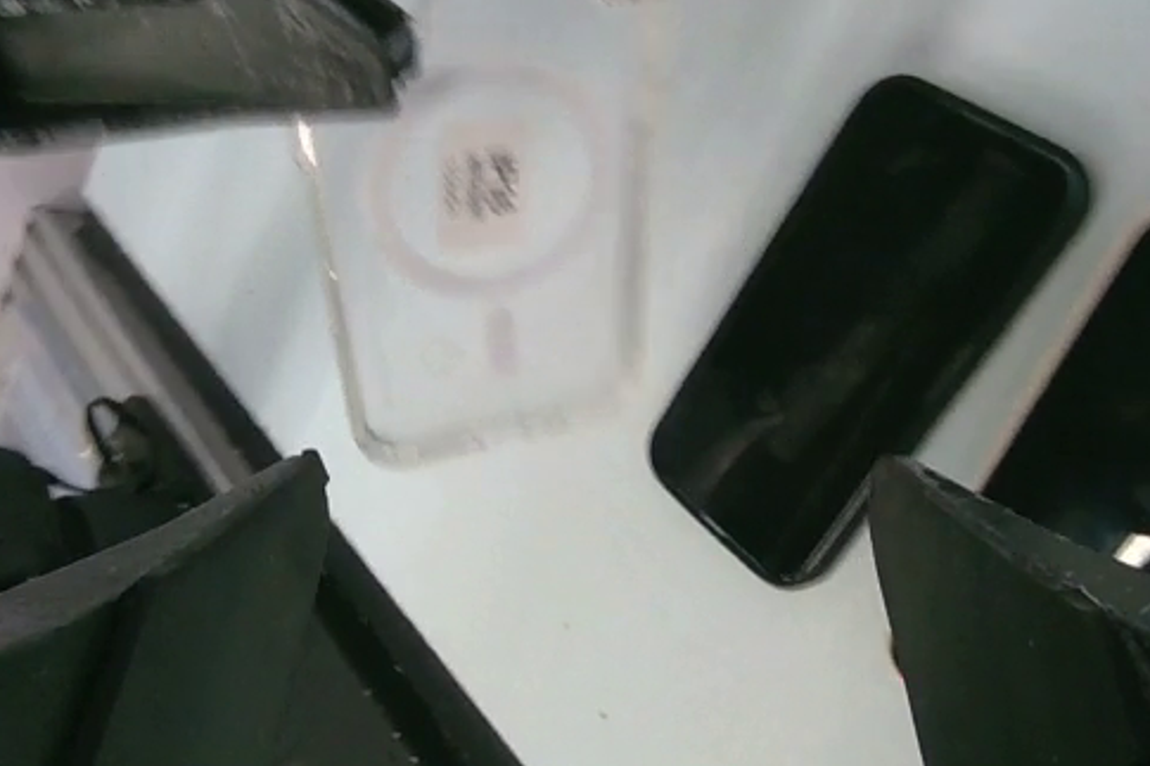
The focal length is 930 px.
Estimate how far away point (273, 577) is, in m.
0.126
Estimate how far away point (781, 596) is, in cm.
29.8
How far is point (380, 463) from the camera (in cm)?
42.1
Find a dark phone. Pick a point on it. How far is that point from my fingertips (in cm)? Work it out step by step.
Where the fingertips would meet: pixel (598, 476), depth ≈ 14.9 cm
Dark phone: pixel (935, 212), depth ≈ 26.7 cm
Forward = object depth - fingertip depth = 26.7 - 14.9 = 11.8 cm
Right of the fingertips ≈ 9.6 cm
Down from the fingertips ≈ -6.3 cm
Distance = √(forward² + right² + down²) = √(11.8² + 9.6² + (-6.3)²) = 16.5 cm
